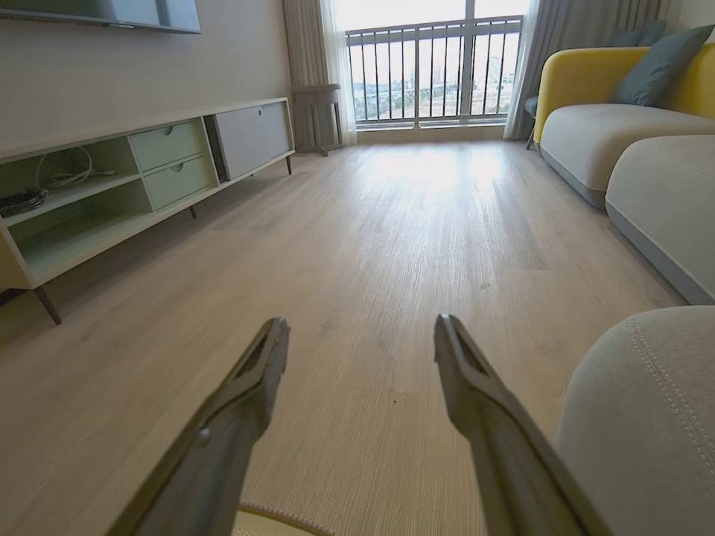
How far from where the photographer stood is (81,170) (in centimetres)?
134.8

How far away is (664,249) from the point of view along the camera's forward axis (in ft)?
3.298

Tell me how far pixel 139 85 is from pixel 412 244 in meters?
1.566

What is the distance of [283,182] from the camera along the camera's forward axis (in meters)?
2.552

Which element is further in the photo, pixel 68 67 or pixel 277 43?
pixel 277 43

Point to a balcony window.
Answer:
(434,66)

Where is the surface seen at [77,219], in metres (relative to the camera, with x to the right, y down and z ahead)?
(-1.160, -0.199, 1.506)

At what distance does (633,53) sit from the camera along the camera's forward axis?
6.935ft

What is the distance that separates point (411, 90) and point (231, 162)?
92.26 inches

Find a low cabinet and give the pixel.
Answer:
[106, 194]

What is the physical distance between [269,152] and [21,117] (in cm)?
126.2

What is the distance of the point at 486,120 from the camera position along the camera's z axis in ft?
11.379

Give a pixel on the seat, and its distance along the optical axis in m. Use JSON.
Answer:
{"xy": [702, 418], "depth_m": 0.283}

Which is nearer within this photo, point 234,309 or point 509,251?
point 234,309

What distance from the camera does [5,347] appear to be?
107.5 cm

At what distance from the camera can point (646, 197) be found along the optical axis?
112.6 centimetres

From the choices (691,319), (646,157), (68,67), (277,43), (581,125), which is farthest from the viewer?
(277,43)

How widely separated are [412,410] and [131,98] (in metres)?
1.919

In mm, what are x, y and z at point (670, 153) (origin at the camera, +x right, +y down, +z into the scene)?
(932, -340, 1067)

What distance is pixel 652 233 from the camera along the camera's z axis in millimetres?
1078
